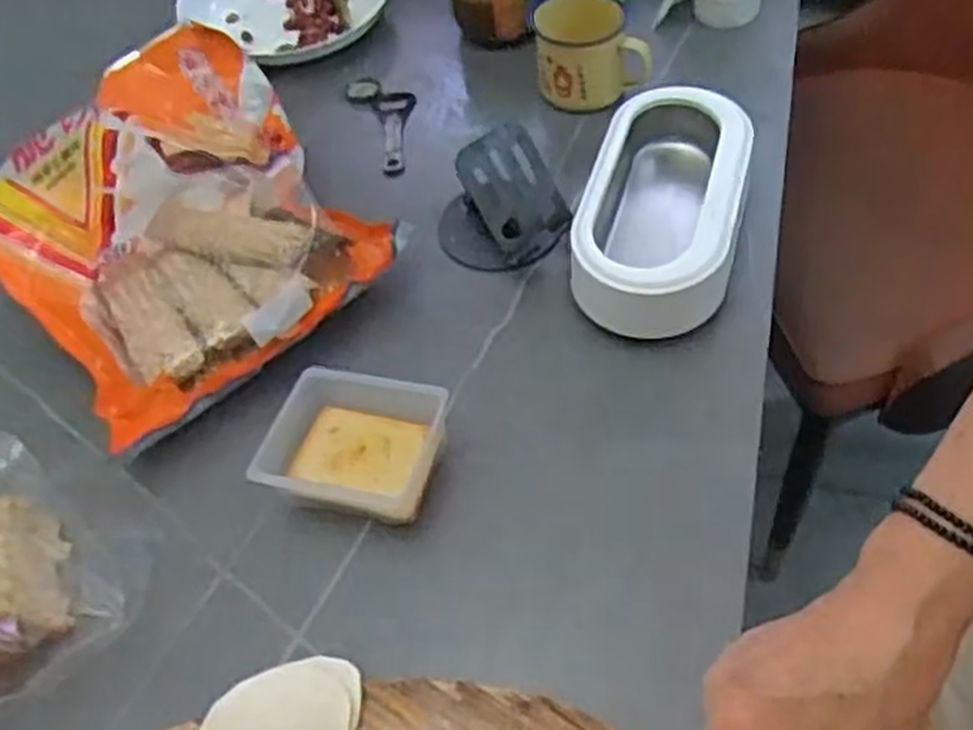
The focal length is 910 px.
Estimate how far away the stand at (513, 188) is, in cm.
61.6
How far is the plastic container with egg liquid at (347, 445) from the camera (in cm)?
51.3
